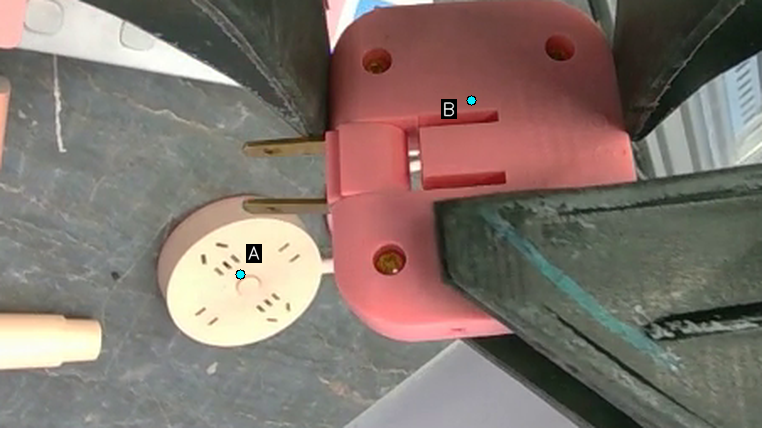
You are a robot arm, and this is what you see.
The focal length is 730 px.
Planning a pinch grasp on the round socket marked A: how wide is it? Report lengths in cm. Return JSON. {"value_cm": 9.7}
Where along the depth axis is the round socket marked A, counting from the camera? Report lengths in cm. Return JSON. {"value_cm": 46.0}
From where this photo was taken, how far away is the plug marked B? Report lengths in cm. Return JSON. {"value_cm": 13.6}
